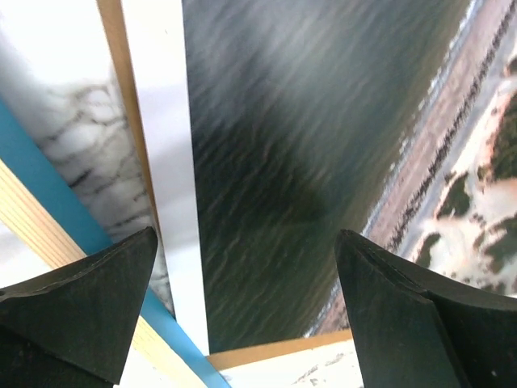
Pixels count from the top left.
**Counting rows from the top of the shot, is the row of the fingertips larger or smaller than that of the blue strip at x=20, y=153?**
larger

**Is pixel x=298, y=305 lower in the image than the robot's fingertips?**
yes

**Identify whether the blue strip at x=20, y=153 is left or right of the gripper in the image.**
left

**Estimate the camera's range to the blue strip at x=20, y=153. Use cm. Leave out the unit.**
10.5

